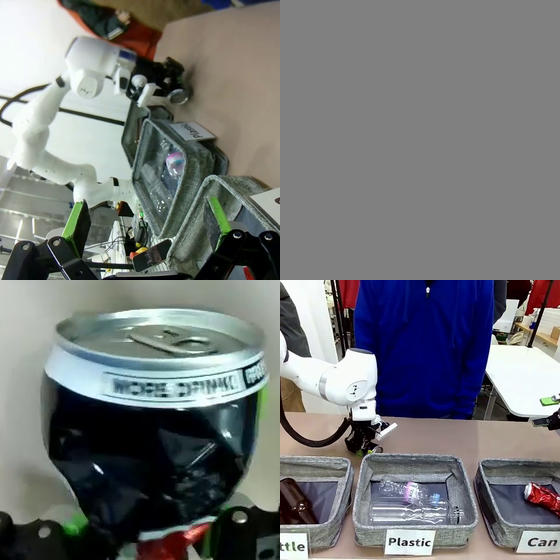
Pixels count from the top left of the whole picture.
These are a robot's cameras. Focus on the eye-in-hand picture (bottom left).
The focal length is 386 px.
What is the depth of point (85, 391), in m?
0.09
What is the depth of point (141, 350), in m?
0.09
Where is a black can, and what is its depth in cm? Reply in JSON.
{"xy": [154, 421], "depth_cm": 8.5}
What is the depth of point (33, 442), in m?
0.16
